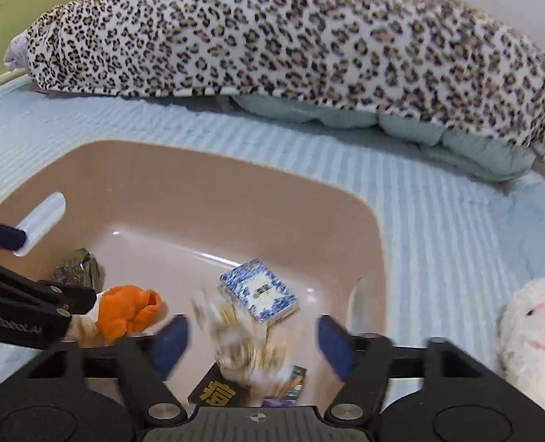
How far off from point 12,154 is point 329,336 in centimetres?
62.5

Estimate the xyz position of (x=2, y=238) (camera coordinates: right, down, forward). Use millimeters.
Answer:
(-201, 7, 166)

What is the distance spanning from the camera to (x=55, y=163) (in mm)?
241

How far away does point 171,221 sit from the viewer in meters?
0.318

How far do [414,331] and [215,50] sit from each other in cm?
55.9

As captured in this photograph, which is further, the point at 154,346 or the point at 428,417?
the point at 154,346

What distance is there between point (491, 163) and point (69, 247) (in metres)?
0.738

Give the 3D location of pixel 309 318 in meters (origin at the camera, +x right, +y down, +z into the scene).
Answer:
(0.036, 0.092, 0.285)

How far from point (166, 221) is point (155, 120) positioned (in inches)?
12.83

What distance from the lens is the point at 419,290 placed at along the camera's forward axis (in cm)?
32.1

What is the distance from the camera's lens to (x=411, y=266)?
13.69 inches

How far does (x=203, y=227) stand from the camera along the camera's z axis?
31.3cm

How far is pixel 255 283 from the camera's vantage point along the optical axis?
0.932 ft

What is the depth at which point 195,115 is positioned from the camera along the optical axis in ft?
1.890

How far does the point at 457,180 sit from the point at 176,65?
602 millimetres

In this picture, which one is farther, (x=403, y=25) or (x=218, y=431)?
(x=403, y=25)

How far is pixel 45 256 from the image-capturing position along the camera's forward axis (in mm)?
243

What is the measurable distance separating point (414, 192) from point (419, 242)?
12.3 cm

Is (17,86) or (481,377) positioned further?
(17,86)

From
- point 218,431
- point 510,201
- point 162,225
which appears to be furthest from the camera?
point 510,201

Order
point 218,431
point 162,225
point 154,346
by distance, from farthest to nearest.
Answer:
point 162,225, point 154,346, point 218,431

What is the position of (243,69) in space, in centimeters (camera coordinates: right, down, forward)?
(-5.1, -28.8, 53.7)

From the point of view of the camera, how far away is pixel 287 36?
479 mm
